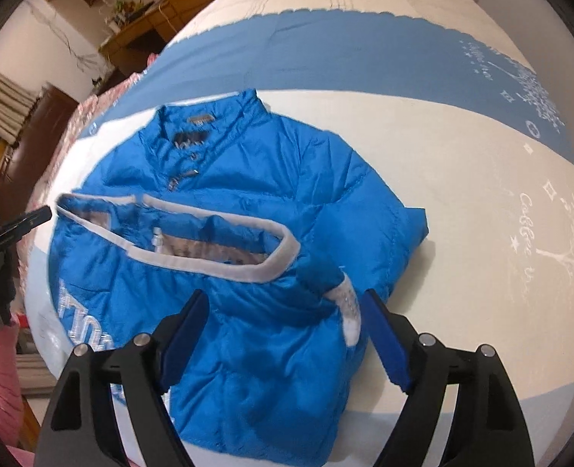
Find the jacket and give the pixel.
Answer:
(246, 219)

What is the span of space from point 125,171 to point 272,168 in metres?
0.225

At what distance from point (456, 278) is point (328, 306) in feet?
0.422

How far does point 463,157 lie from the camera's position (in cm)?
18.8

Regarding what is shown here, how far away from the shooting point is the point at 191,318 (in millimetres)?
88

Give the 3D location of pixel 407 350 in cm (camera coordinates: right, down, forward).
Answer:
(4.1, 4.0, 6.6)

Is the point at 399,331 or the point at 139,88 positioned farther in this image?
the point at 139,88

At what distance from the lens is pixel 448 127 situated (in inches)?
7.87

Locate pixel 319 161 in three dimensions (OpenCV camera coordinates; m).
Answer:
(0.029, -0.065, 0.206)

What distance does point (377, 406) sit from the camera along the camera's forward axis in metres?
0.153

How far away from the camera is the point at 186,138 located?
0.259 metres

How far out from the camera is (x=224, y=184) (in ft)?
0.749

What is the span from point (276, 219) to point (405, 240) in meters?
0.101

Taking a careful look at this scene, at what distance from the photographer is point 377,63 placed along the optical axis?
0.796 feet

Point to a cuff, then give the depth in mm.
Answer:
(347, 304), 130 mm

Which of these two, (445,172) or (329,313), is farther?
(445,172)

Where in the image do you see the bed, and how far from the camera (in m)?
(475, 219), 0.172 m

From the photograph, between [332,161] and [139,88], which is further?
[139,88]

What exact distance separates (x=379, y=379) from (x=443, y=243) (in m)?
0.130

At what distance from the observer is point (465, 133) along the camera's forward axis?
0.635 ft
